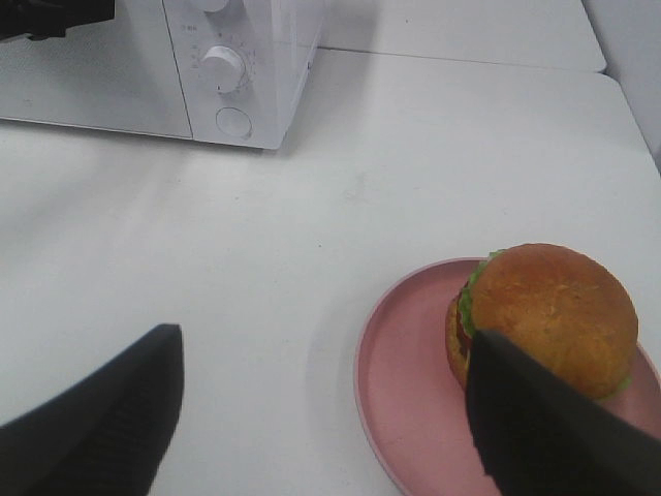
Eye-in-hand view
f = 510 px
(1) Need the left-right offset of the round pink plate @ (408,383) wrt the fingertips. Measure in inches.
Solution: 2.4 in right.
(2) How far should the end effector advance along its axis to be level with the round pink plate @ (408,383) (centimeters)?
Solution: About 20.5 cm, forward only.
